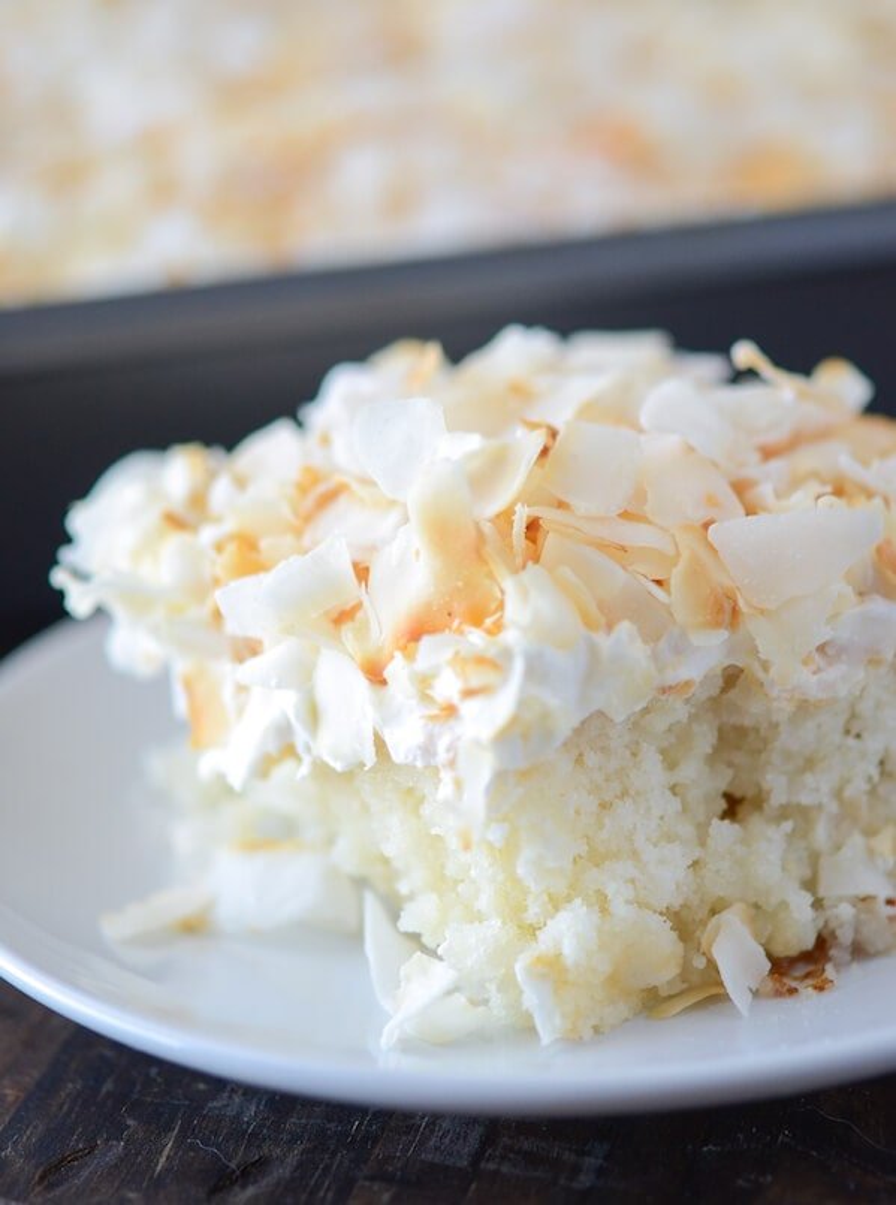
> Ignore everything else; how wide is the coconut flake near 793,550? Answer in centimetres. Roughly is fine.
1
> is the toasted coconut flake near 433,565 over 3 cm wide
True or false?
False.
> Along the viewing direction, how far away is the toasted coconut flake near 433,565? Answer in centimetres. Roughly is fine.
28
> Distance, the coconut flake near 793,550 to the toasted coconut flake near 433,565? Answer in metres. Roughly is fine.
0.04
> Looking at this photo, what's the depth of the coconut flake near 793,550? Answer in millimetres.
278
